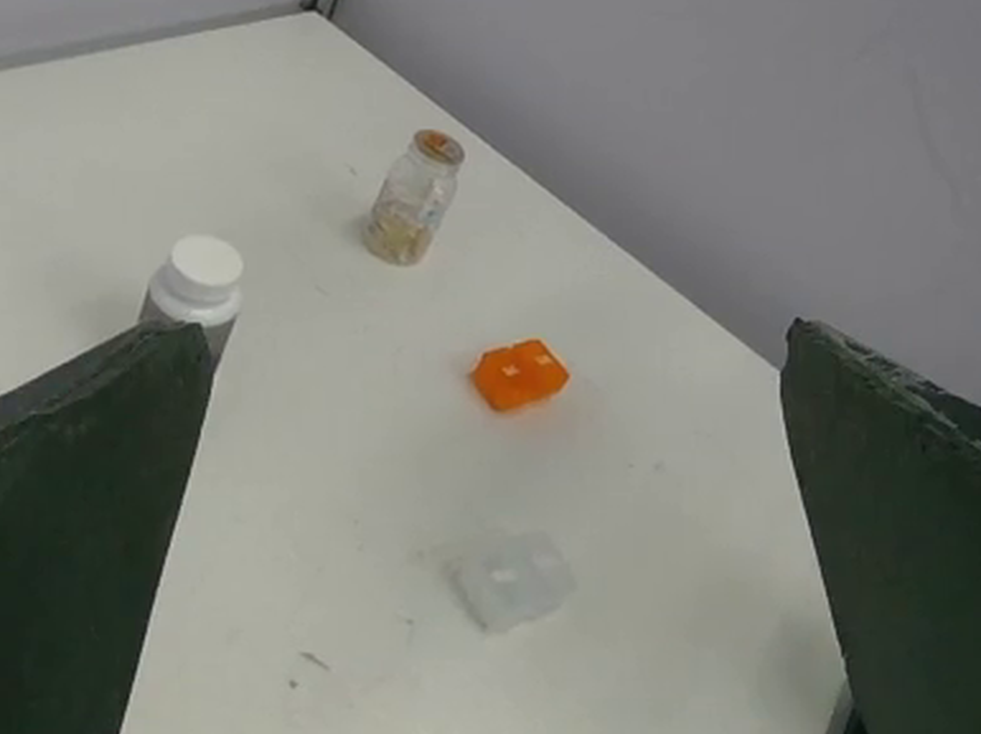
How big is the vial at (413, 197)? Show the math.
Real size ≈ 10.3 cm
Edges: (385, 259), (444, 132)
Size in the image = √((444 − 385)² + (259 − 132)²) = 140 px
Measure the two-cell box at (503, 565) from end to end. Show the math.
Real size ≈ 5.2 cm
Edges: (489, 536), (531, 620)
Size in the image = √((531 − 489)² + (620 − 536)²) = 94 px
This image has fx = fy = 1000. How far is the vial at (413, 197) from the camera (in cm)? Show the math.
Depth = focal length × real size / size in the image = 1000 × 10.3 / 140 = 73.6 cm
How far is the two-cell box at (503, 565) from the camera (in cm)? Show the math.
Depth = focal length × real size / size in the image = 1000 × 5.2 / 94 = 55.3 cm
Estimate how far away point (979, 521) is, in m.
0.087
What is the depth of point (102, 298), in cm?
60.0
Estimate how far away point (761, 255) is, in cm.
86.6
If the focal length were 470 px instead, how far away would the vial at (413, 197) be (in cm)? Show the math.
Depth = focal length × real size / size in the image = 470 × 10.3 / 140 = 34.6 cm
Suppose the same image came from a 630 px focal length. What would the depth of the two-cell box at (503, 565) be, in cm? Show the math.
Depth = focal length × real size / size in the image = 630 × 5.2 / 94 = 34.9 cm
